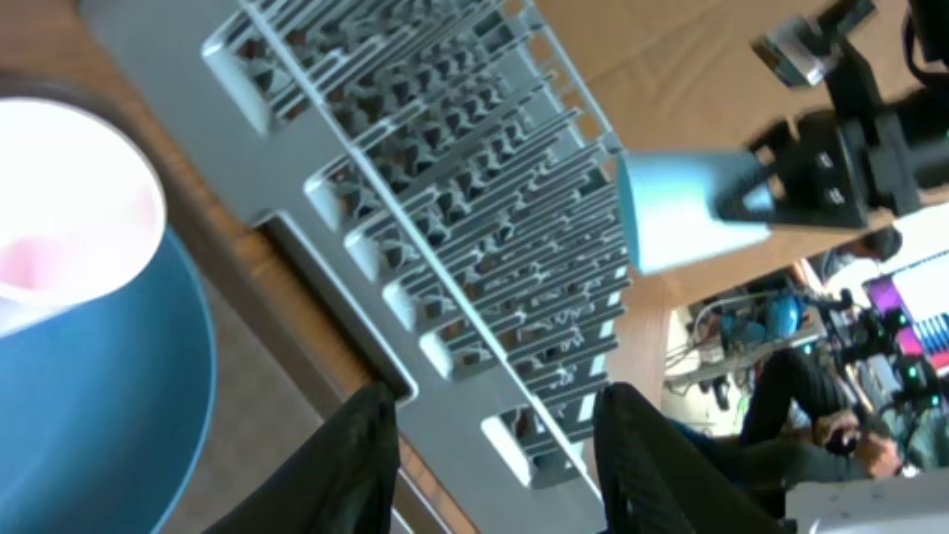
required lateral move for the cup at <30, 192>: left
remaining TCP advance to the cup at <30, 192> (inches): 5.4
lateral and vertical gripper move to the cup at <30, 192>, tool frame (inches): left 7.1, then down 1.1
